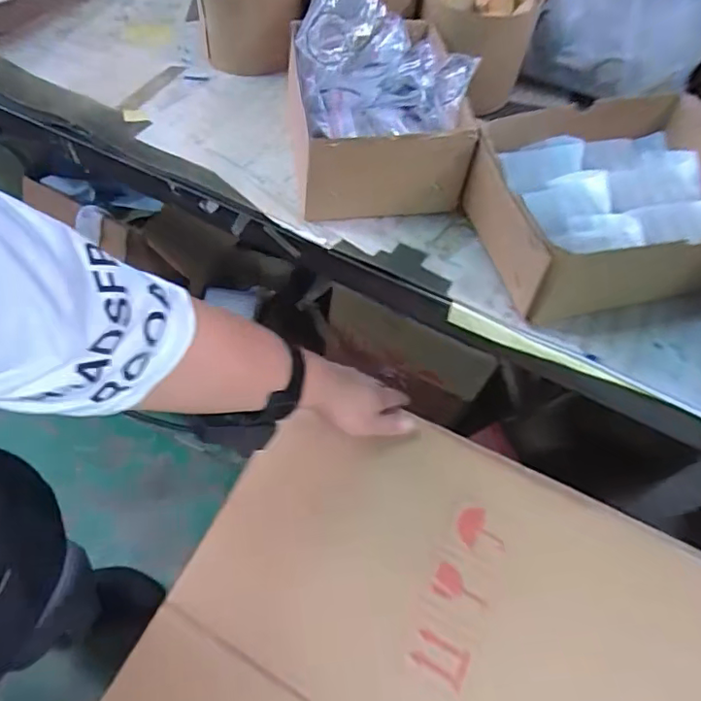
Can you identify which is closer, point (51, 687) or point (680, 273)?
point (680, 273)

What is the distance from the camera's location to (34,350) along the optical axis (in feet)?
0.760

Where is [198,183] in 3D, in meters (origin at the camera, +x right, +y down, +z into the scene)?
(-0.148, -0.163, 0.523)

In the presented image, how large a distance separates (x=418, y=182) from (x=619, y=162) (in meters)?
0.186

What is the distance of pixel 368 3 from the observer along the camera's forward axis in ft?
1.699

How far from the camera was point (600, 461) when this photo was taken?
863 millimetres

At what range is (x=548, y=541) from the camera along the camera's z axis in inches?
21.74

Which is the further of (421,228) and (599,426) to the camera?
(599,426)

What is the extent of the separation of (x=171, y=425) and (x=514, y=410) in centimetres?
70.6

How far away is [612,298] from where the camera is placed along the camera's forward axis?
18.60 inches

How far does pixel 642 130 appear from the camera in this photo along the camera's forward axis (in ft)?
1.745

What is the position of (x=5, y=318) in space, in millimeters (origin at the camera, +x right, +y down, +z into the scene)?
(-138, -13, 213)

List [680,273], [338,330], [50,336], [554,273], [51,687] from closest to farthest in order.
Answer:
1. [50,336]
2. [554,273]
3. [680,273]
4. [338,330]
5. [51,687]

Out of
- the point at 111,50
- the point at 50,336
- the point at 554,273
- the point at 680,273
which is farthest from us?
the point at 111,50

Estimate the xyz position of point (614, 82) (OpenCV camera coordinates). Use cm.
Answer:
(27.7, -28.6, 60.1)

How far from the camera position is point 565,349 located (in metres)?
0.464

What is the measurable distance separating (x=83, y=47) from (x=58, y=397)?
552 millimetres

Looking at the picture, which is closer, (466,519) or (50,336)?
(50,336)

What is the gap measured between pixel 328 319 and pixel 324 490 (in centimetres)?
29.7

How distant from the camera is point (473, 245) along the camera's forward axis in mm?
514

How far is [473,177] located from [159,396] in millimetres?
312

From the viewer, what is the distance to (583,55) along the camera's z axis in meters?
0.592

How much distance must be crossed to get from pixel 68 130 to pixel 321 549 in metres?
0.485
